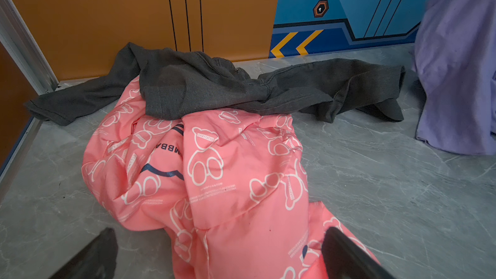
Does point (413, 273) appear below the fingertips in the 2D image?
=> yes
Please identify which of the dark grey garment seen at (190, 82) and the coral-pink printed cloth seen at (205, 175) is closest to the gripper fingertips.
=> coral-pink printed cloth
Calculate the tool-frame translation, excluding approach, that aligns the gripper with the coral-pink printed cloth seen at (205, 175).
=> left: 17 mm, down: 54 mm
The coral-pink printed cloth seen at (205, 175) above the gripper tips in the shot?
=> yes
